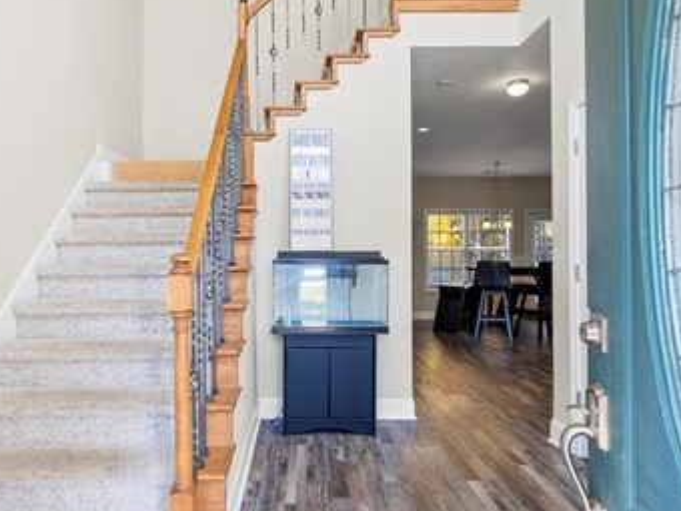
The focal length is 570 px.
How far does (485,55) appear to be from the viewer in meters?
4.15

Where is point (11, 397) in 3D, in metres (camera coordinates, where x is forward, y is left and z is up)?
(2.39, 1.46, -0.63)

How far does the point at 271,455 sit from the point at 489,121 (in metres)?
4.43

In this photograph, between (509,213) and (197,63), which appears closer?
(197,63)

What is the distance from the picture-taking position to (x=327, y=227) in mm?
3813

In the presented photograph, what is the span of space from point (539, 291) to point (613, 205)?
7497 mm

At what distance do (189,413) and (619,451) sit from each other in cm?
132

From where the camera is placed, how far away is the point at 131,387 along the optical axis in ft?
8.41

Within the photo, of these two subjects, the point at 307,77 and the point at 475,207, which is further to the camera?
the point at 475,207

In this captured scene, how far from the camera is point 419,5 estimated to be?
3949 millimetres

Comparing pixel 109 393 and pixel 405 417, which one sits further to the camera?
pixel 405 417

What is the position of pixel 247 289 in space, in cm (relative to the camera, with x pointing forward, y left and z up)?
(317, 54, -19)

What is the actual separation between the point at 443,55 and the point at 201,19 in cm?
242

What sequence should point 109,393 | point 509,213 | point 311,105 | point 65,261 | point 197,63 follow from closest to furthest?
point 109,393 → point 65,261 → point 311,105 → point 197,63 → point 509,213

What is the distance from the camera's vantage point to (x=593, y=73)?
105 cm

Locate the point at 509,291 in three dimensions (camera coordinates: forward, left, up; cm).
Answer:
(840, -237, -51)

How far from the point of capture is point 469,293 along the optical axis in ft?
28.8

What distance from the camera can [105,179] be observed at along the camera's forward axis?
4129 mm

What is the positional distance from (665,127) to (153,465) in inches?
79.8

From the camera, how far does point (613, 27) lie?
3.15ft

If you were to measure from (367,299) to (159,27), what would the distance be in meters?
3.36

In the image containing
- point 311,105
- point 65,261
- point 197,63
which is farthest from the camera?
point 197,63

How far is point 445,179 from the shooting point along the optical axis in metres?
11.0
